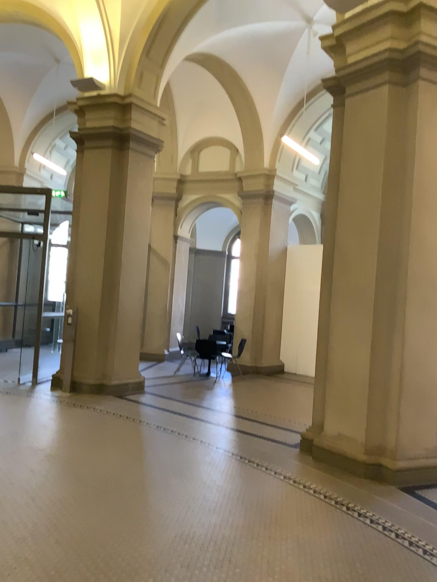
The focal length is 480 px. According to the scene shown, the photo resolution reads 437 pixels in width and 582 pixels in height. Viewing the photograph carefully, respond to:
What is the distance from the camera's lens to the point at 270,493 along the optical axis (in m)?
4.11

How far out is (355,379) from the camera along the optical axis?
494 cm

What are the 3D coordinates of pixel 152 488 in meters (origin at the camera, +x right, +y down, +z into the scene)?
(-0.54, 1.68, 4.00)

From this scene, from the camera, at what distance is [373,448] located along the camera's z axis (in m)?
4.84

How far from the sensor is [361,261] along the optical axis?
5.00 meters

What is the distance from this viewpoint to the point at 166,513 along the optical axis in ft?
11.7

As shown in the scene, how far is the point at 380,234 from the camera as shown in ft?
16.1

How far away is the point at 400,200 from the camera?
190 inches

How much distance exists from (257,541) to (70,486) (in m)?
1.59

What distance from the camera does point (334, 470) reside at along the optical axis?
15.7 ft

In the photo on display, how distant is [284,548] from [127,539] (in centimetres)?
104

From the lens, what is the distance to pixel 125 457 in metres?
4.68

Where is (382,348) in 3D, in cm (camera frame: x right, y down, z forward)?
(164, 63, 482)

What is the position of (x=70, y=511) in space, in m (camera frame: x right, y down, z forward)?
(-1.06, 1.63, 3.48)
